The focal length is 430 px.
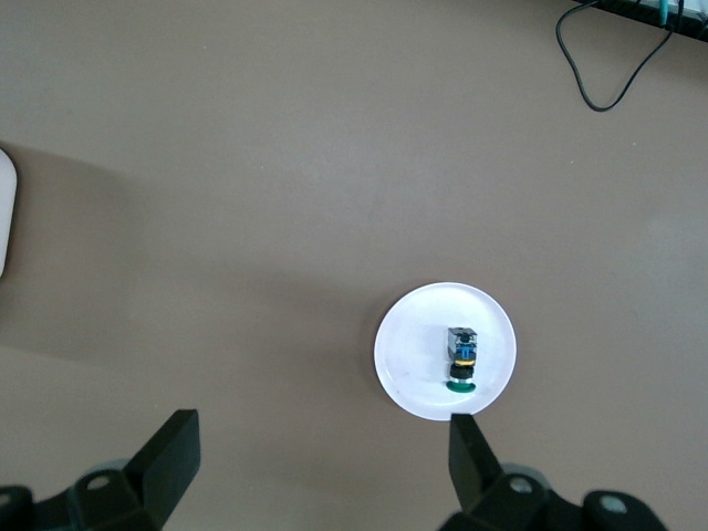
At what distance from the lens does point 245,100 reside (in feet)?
1.760

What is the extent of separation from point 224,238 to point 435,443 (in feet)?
1.302

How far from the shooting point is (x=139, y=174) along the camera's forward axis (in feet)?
1.782

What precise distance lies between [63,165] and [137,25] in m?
0.198

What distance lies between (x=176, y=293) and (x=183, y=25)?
1.104ft

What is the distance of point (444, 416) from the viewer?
57.1 centimetres

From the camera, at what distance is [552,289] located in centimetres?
56.9

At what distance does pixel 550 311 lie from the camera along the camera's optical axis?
57.2cm

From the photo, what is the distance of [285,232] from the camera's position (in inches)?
21.83

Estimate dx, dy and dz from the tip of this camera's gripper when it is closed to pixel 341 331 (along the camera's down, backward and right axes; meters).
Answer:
(0.025, -0.405, -0.010)

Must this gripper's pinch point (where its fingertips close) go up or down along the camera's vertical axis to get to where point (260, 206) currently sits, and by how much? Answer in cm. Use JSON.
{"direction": "up", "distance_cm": 13.8}

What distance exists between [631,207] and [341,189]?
1.255 feet

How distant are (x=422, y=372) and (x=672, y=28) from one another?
0.544 meters

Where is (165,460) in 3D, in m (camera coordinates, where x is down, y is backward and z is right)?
(0.056, -0.123, -0.055)

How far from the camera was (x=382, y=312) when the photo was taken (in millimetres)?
568

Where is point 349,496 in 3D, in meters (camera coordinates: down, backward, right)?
(0.318, -0.592, -0.011)

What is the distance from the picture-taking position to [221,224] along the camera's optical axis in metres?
0.552

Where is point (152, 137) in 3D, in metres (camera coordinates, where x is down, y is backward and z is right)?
(-0.164, -0.539, -0.259)

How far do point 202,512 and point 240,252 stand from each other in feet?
1.203

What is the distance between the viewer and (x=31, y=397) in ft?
1.866

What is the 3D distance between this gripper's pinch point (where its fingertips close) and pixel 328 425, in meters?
0.446

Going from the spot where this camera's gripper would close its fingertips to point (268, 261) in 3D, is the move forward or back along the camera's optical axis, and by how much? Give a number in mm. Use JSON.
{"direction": "forward", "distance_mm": 394}

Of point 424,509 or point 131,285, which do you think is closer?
point 131,285

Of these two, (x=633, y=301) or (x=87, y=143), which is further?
(x=633, y=301)
